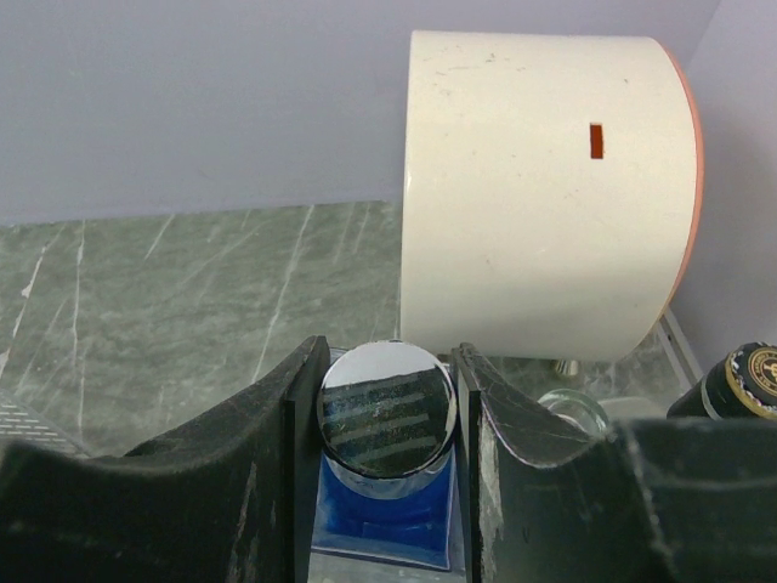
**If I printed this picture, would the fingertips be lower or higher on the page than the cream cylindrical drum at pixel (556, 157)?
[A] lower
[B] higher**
[A] lower

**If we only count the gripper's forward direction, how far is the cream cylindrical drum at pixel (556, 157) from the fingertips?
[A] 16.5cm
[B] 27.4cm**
[A] 16.5cm

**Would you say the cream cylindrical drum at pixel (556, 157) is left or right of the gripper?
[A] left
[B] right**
[B] right

